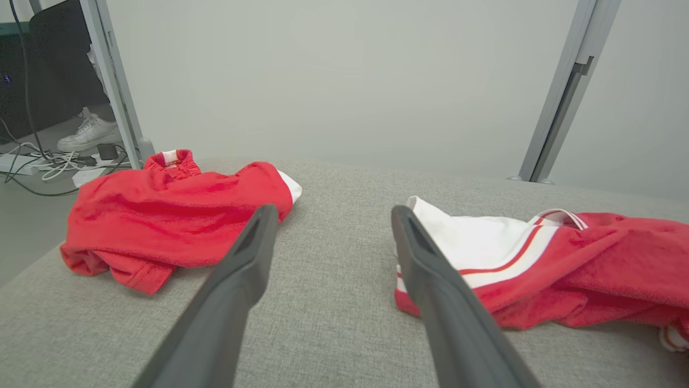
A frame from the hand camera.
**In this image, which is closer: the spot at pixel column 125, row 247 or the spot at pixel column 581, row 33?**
spot at pixel column 125, row 247

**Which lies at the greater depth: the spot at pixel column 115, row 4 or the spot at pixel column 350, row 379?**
spot at pixel column 115, row 4

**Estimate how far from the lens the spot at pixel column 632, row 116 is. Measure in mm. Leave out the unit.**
573

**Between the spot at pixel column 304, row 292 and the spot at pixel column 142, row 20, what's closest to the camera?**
spot at pixel column 304, row 292

